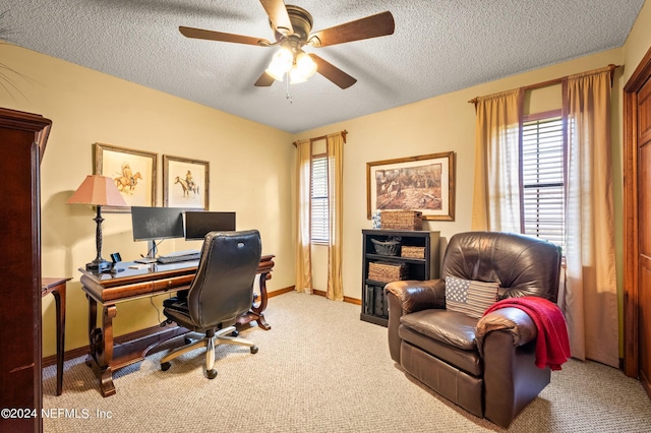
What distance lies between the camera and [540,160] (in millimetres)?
2631

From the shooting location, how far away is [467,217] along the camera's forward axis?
10.1 feet

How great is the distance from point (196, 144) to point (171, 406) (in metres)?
2.71

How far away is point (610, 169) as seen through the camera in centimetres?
229

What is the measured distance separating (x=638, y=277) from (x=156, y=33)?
4.10 meters

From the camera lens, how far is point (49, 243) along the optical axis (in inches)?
93.2

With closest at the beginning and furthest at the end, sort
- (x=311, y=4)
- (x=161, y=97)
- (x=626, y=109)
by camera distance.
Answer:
(x=311, y=4)
(x=626, y=109)
(x=161, y=97)

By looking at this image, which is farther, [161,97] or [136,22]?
[161,97]

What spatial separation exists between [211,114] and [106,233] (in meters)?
1.83

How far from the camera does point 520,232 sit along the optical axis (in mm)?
2662

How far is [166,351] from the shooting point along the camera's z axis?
261 centimetres

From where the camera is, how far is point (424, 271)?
3.10 metres

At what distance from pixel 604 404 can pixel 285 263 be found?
371cm

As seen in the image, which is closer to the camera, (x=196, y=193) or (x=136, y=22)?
(x=136, y=22)

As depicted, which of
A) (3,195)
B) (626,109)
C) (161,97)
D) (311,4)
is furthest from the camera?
(161,97)

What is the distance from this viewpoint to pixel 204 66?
8.43ft

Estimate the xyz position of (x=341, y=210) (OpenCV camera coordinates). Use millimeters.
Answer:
(230, -82, 4059)

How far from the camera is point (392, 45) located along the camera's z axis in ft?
7.36

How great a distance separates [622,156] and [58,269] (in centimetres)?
483

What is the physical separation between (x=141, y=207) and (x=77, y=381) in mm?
1442

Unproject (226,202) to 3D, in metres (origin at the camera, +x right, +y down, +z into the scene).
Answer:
(-1.34, -0.19, 3.75)

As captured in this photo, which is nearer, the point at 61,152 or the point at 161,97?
the point at 61,152

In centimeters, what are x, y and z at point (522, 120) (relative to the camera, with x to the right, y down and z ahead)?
(190, -93, 268)
